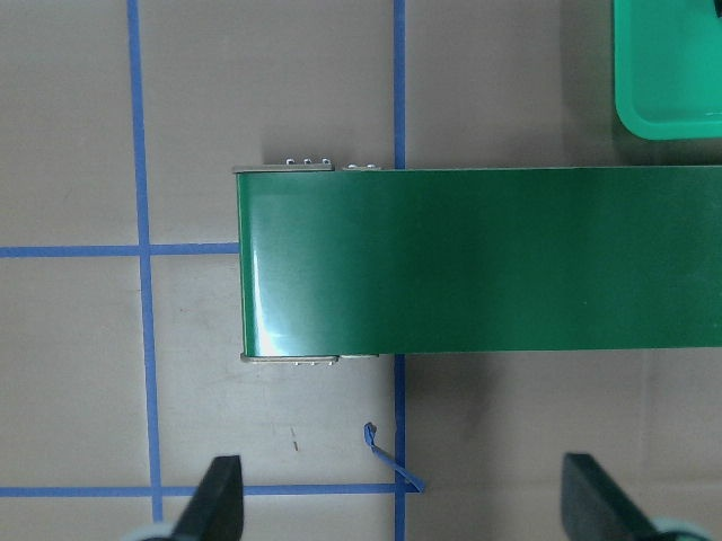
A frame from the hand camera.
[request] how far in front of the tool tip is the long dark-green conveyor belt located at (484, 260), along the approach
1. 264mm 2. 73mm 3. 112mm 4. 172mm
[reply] 1.
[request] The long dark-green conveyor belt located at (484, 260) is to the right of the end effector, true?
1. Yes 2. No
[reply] 1.
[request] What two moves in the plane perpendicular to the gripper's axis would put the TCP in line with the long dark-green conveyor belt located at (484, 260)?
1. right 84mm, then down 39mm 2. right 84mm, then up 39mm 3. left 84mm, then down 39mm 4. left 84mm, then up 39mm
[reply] 2.
